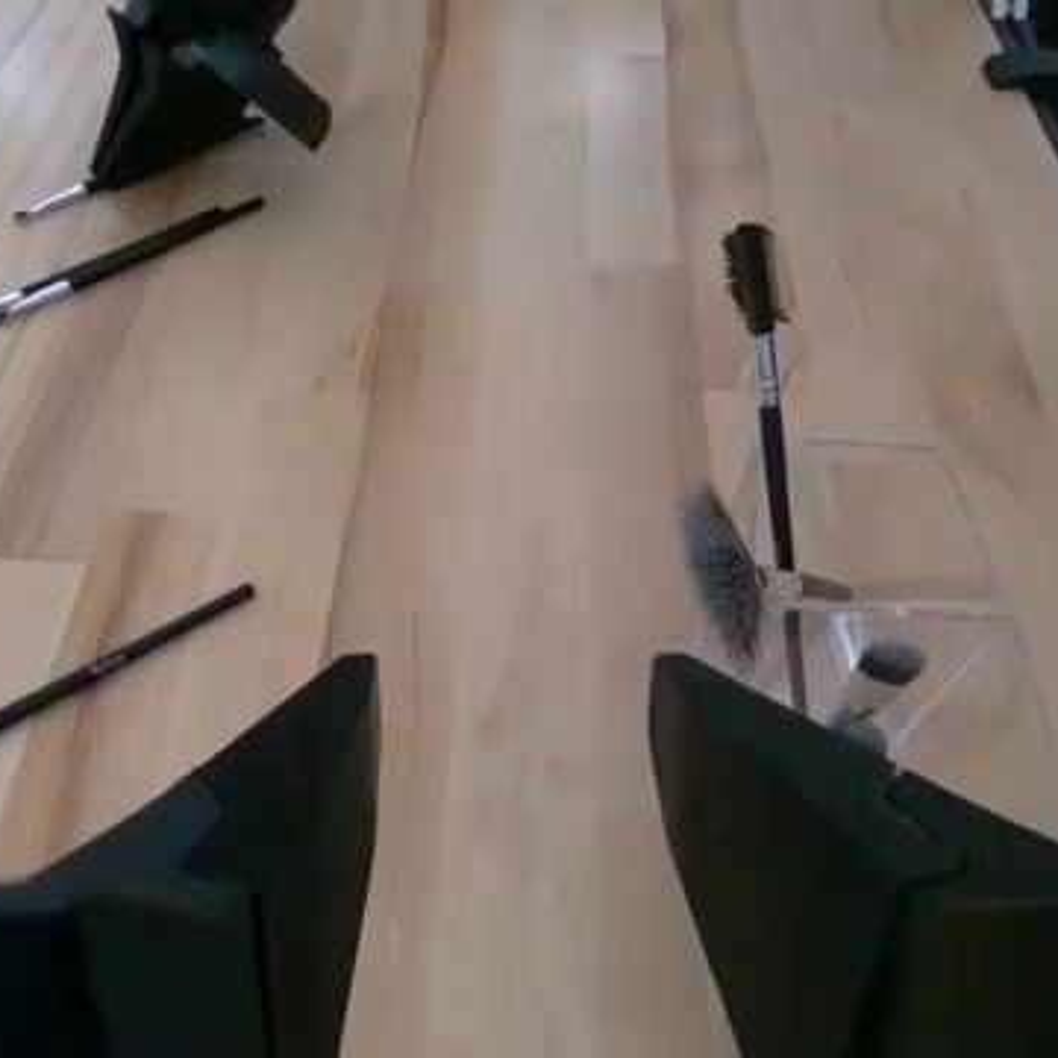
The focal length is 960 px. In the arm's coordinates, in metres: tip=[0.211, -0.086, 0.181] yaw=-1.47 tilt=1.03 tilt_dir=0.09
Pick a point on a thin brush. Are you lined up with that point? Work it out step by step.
Thin brush: pixel (750, 239)
Going straight down, the gripper lands at: (456, 1054)
Error right in the picture ≈ 0.078 m
Error up in the picture ≈ 0.171 m
Picture right, in the arm's axes = (cos(yaw), sin(yaw)) = (cos(-1.47), sin(-1.47)) = (0.101, -0.995)
Picture up, in the arm's axes = (-sin(yaw), cos(yaw)) = (0.995, 0.101)
Move = error right × picture right + error up × picture up = 0.078 × (0.101, -0.995) + 0.171 × (0.995, 0.101) = (0.178, -0.060) m
Target = tip + move = (0.211, -0.086) + (0.178, -0.060) = (0.389, -0.146) m
Length of the move = √(0.178² + (-0.060)²) = 0.188 m
Lined up (within 0.02 m)? 0.188 ≥ 0.02, so no
